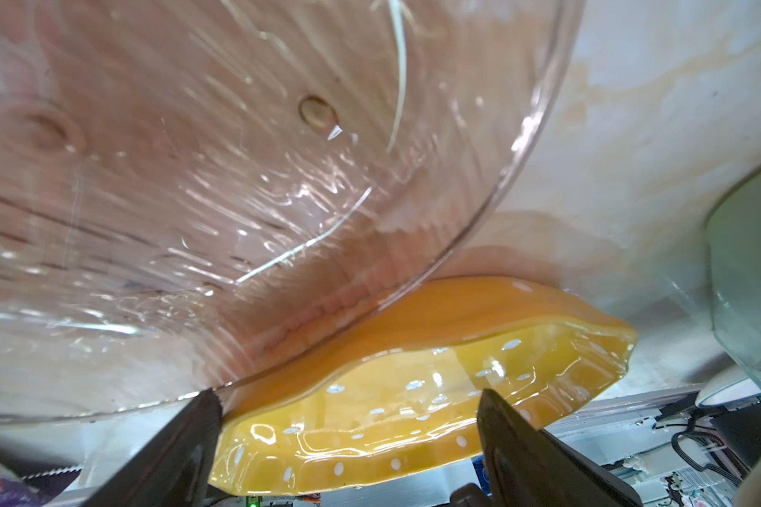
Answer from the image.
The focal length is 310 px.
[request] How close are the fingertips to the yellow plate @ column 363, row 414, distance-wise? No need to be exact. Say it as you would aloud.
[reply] eight centimetres
